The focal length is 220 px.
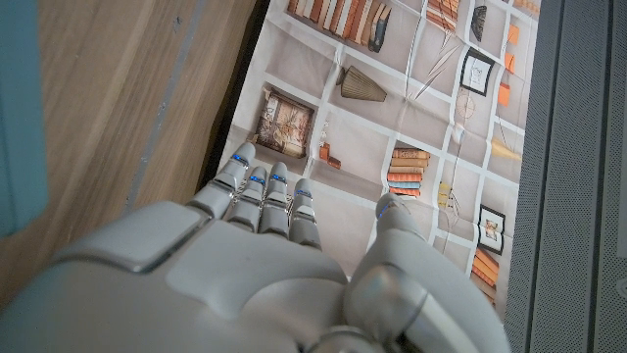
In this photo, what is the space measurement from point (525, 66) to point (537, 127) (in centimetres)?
74.2

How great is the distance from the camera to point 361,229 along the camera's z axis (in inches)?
20.78

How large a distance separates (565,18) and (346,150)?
1675mm

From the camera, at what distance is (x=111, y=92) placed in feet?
0.587

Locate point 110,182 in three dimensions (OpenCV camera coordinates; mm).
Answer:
(-191, 1, 209)

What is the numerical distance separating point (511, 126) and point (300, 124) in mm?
655

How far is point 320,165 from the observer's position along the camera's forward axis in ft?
1.666

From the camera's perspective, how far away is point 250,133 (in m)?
0.468

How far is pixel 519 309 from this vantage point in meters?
1.081

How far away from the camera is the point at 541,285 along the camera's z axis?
1038 millimetres

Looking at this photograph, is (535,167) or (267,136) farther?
(535,167)

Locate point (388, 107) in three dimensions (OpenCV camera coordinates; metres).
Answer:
(0.209, -0.182, 0.574)

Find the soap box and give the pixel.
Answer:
(20,109)

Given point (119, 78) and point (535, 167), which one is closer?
point (119, 78)

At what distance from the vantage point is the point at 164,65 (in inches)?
9.36

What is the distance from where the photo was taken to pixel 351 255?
52.5 centimetres

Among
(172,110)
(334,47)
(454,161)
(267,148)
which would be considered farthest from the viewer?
(454,161)

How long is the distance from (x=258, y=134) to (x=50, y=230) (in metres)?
0.346
